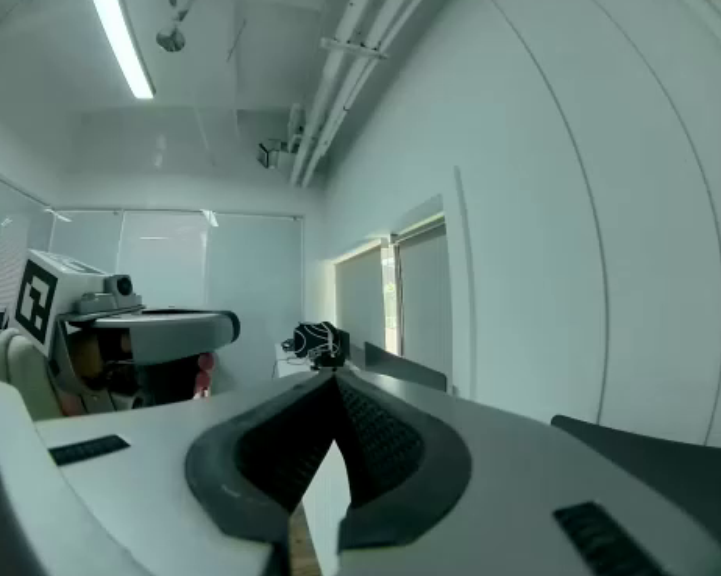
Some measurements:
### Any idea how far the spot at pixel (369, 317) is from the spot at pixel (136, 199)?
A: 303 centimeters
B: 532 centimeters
A

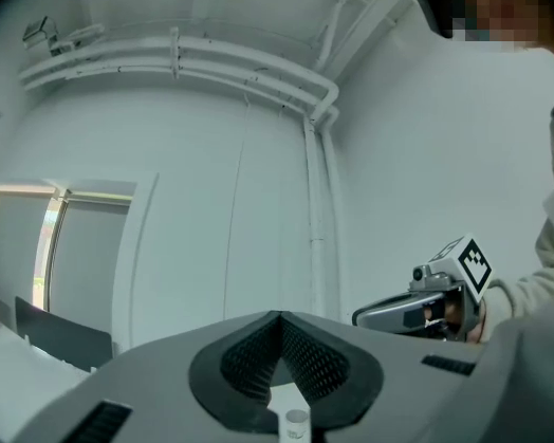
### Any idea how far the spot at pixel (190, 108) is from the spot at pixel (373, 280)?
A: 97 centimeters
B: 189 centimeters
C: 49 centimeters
B

